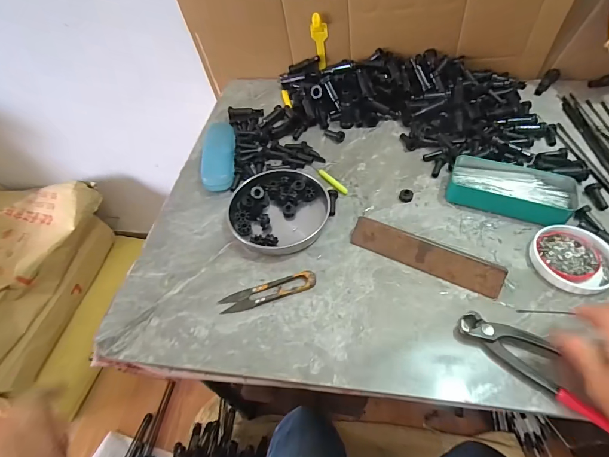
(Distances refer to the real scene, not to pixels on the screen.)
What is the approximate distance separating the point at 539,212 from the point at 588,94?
364 mm

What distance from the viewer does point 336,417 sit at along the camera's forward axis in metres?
0.977

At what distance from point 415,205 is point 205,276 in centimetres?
31.0

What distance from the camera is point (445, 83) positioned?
623mm

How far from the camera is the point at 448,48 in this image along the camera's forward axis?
0.657 m

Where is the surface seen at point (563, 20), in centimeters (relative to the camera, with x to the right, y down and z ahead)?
(45.3, -36.5, 57.9)

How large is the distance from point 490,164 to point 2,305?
1160mm

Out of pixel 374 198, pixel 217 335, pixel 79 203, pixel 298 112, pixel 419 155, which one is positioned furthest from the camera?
pixel 79 203

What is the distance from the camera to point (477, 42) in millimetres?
642

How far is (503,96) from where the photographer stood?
612 millimetres

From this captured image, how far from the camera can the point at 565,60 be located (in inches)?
25.39

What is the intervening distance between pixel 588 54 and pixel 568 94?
0.298 ft

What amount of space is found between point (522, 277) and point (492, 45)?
489mm

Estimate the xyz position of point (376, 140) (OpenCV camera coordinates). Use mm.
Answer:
(127, -155, 584)

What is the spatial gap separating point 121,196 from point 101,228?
26.5 cm

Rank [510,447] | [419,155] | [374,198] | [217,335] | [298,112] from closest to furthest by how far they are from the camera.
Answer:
[217,335] < [374,198] < [419,155] < [298,112] < [510,447]

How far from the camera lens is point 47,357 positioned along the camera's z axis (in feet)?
3.232

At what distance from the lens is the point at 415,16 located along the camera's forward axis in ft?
2.049

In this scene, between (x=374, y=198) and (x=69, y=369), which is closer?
(x=374, y=198)

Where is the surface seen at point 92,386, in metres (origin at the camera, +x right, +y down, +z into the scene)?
(-0.712, 0.532, 1.133)

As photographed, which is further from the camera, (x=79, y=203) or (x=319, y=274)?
(x=79, y=203)

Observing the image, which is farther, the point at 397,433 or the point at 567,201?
the point at 397,433

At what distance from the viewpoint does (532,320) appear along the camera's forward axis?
370 millimetres
